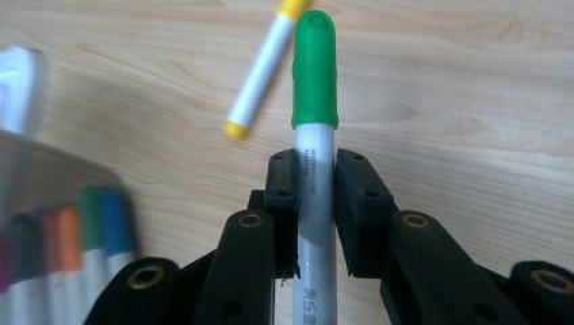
* **the spot at <517, 215> compared to the green-capped white marker at <314, 102>, nearer:** the green-capped white marker at <314, 102>
* **depth to the spot at <171, 95>:** 23 centimeters
* **distance from camera to the spot at <179, 141>:** 22 centimeters
* **closer one (the spot at <145, 83>, the spot at <295, 160>):** the spot at <295, 160>
* **closer to viewer the spot at <107, 157> vs the spot at <249, 121>:** the spot at <249, 121>
* **the spot at <179, 141> → the green-capped white marker at <314, 102> length:** 15 centimeters
